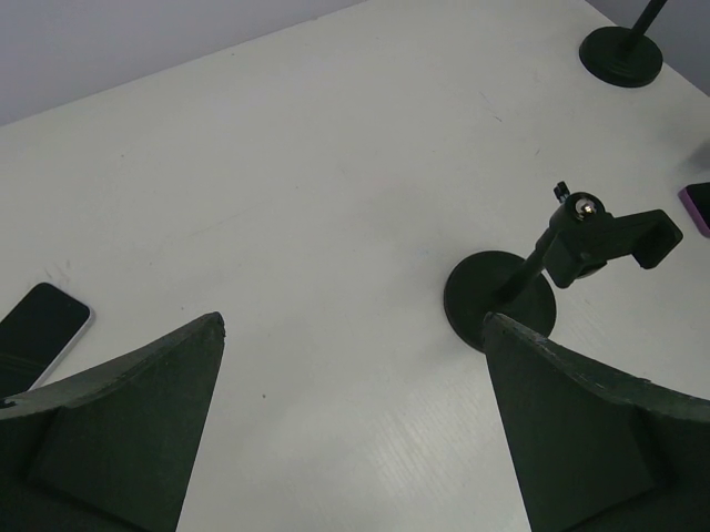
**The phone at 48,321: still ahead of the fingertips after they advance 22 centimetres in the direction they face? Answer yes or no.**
no

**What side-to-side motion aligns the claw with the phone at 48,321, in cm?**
left by 28.8

